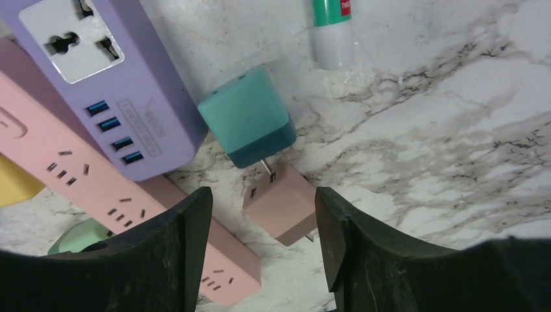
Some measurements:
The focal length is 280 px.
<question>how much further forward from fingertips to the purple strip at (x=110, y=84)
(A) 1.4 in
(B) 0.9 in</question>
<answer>A</answer>
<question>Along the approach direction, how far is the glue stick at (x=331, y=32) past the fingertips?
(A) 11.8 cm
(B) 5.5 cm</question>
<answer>B</answer>
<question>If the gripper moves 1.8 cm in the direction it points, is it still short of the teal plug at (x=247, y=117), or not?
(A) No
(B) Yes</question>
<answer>B</answer>
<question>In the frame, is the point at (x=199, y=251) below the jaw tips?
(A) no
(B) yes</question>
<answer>B</answer>
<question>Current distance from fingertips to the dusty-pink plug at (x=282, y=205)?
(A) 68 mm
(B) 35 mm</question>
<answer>B</answer>
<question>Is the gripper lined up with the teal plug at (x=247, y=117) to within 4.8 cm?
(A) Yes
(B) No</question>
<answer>A</answer>
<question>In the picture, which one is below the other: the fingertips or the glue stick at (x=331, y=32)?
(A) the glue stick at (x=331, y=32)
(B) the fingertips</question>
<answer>B</answer>
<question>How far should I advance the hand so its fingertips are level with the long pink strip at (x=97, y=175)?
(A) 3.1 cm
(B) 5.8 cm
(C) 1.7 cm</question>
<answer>C</answer>
